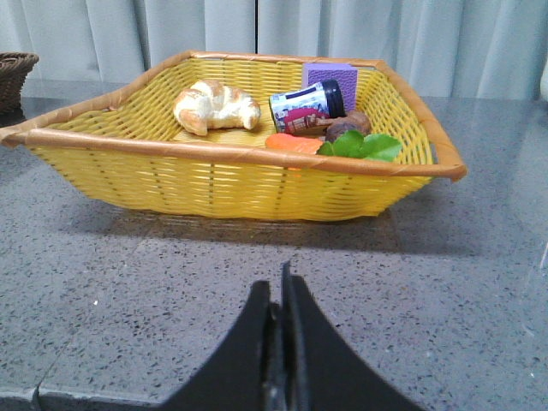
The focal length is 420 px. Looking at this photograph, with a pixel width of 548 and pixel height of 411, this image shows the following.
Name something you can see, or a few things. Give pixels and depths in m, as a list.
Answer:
- black-capped tube (306,105): 0.452 m
- croissant (216,105): 0.478 m
- purple block (347,79): 0.495 m

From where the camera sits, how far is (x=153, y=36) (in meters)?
0.722

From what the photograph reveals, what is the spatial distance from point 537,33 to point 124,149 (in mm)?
687

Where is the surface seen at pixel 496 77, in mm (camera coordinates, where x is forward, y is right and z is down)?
(699, 369, -194)

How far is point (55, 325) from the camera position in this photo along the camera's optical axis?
0.223 meters

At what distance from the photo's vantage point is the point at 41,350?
0.681 ft

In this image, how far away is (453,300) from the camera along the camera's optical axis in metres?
0.245

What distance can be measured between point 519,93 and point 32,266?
74.3 centimetres

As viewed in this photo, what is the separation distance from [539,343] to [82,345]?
23.0cm

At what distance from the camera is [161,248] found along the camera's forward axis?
287mm

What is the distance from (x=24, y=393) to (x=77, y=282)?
0.254 ft

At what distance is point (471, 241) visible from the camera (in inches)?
11.95

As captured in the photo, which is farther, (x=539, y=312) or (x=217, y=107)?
(x=217, y=107)

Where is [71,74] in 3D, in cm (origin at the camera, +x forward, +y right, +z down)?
(76.6, -36.0, -21.7)

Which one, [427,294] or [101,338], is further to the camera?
[427,294]

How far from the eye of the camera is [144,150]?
25.2 cm

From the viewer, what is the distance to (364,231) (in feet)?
1.024

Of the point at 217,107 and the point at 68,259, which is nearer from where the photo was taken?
the point at 68,259
